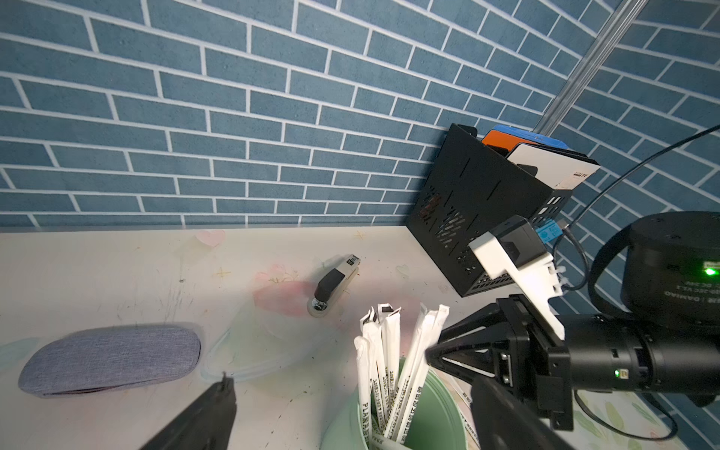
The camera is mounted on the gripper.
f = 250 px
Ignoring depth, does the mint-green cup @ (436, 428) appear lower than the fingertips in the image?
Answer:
yes
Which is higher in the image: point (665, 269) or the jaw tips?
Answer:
point (665, 269)
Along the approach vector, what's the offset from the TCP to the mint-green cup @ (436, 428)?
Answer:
3.0 inches
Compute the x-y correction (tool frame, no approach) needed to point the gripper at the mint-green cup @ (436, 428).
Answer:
3.2 inches to the right, then 6.6 inches down
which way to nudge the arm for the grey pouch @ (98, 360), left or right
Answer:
left
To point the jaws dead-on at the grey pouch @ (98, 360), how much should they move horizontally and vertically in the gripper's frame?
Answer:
11.5 inches to the left, then 6.2 inches down
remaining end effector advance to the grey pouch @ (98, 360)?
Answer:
5.5 inches
